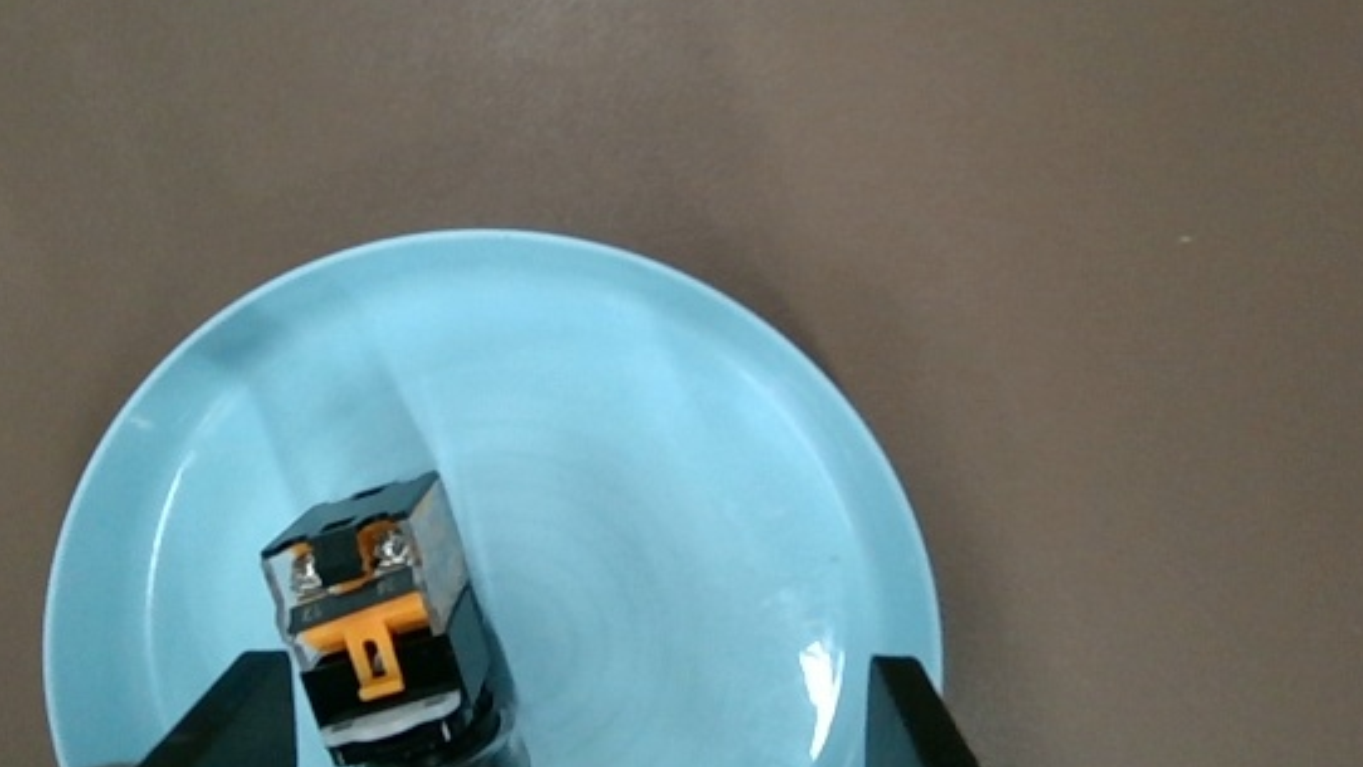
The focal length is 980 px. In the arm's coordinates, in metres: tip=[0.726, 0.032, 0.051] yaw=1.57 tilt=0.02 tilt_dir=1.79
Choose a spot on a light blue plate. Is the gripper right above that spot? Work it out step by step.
Light blue plate: pixel (692, 531)
Spot straight below the gripper: (590, 598)
Error right in the picture ≈ 0.023 m
Error up in the picture ≈ 0.015 m
Picture right, in the arm's axes = (cos(yaw), sin(yaw)) = (cos(1.57), sin(1.57)) = (0.001, 1.000)
Picture up, in the arm's axes = (-sin(yaw), cos(yaw)) = (-1.000, 0.001)
Move = error right × picture right + error up × picture up = 0.023 × (0.001, 1.000) + 0.015 × (-1.000, 0.001) = (-0.015, 0.023) m
Goal = tip + move = (0.726, 0.032) + (-0.015, 0.023) = (0.711, 0.055) m
Distance to move = √((-0.015)² + 0.023²) = 0.027 m
Lined up (within 0.02 m)? 0.027 ≥ 0.02, so no
